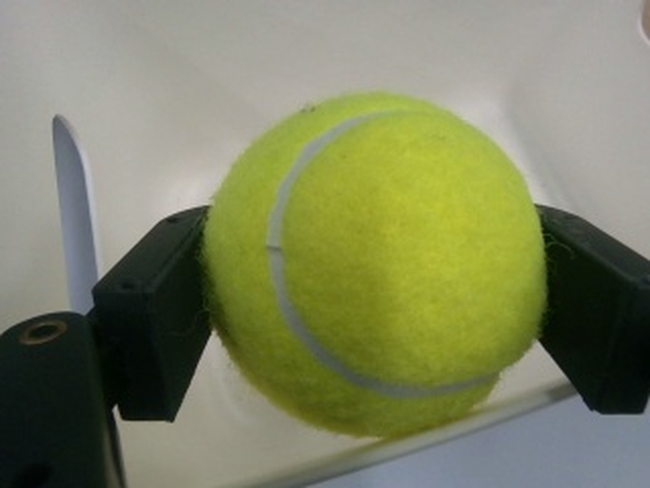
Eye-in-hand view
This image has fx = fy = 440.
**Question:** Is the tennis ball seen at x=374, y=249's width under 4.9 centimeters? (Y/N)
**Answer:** N

